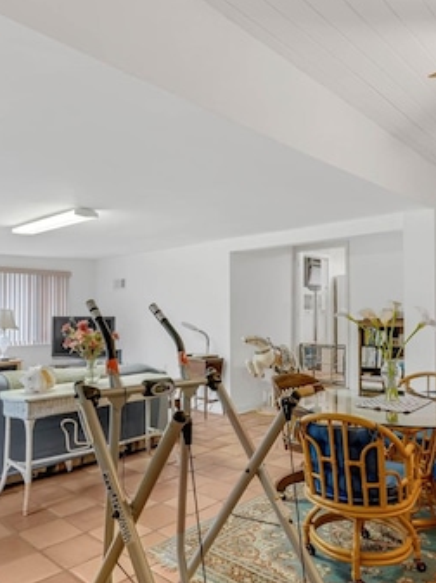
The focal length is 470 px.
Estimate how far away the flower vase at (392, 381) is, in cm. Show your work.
Opposite edges: (391, 358), (391, 399)
Actual span ≈ 25.5 cm
Span in the image = 399 − 358 = 41 px
Depth = focal length × actual span ÷ span in the image = 470 × 25.5 ÷ 41 = 292.3 cm
